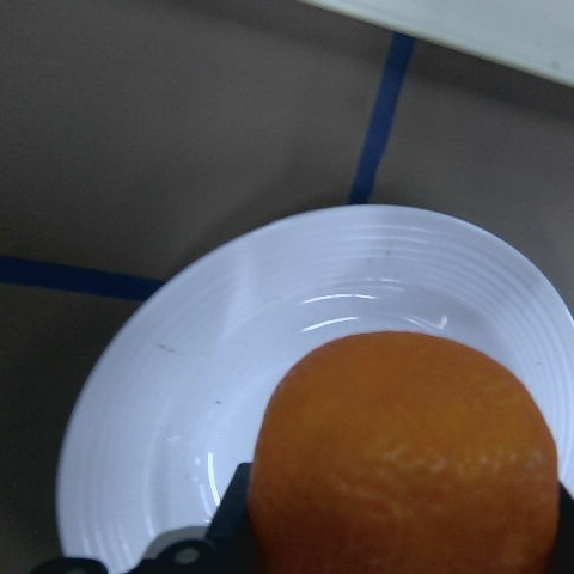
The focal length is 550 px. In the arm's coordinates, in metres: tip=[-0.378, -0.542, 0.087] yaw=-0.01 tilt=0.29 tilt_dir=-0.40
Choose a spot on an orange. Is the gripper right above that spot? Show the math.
Orange: at (405, 457)
Spot straight below the gripper: (316, 373)
Error right in the picture ≈ -0.008 m, ignoring height (the point only appears right of the landing spot because of the viewpoint)
Error up in the picture ≈ 0.029 m, ignoring height (the point only appears below the landing spot because of the viewpoint)
Picture right, in the arm's axes = (cos(yaw), sin(yaw)) = (cos(-0.01), sin(-0.01)) = (1.000, -0.010)
Picture up, in the arm's axes = (-sin(yaw), cos(yaw)) = (0.010, 1.000)
Move = error right × picture right + error up × picture up = -0.008 × (1.000, -0.010) + 0.029 × (0.010, 1.000) = (-0.008, 0.029) m
Goal = tip + move = (-0.378, -0.542) + (-0.008, 0.029) = (-0.386, -0.513) m
Distance to move = √((-0.008)² + 0.029²) = 0.030 m
Lined up (within 0.02 m)? 0.030 ≥ 0.02, so no
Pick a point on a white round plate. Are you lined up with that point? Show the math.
White round plate: at (166, 419)
Spot straight below the gripper: (316, 373)
Error right in the picture ≈ -0.064 m
Error up in the picture ≈ 0.000 m
Picture right, in the arm's axes = (cos(yaw), sin(yaw)) = (cos(-0.01), sin(-0.01)) = (1.000, -0.010)
Picture up, in the arm's axes = (-sin(yaw), cos(yaw)) = (0.010, 1.000)
Move = error right × picture right + error up × picture up = -0.064 × (1.000, -0.010) + 0.000 × (0.010, 1.000) = (-0.064, 0.001) m
Goal = tip + move = (-0.378, -0.542) + (-0.064, 0.001) = (-0.442, -0.541) m
Distance to move = √((-0.064)² + 0.001²) = 0.064 m
Lined up (within 0.02 m)? 0.064 ≥ 0.02, so no
